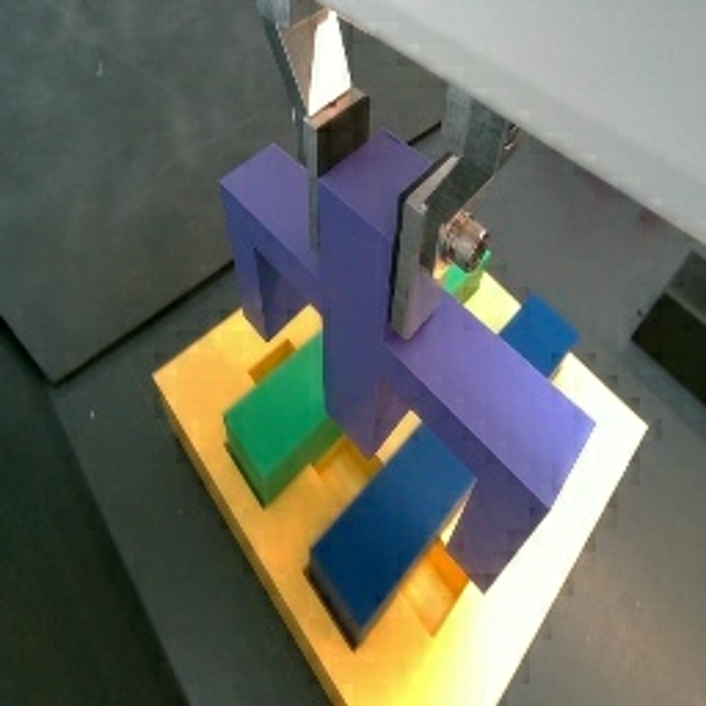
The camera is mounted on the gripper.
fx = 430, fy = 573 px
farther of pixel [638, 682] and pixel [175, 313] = Pixel [175, 313]
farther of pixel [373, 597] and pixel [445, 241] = Pixel [373, 597]
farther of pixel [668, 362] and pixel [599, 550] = Pixel [668, 362]
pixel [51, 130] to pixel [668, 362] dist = 51 centimetres
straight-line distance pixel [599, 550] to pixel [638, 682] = 6 centimetres
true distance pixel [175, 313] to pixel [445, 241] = 30 centimetres
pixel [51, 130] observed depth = 30 centimetres
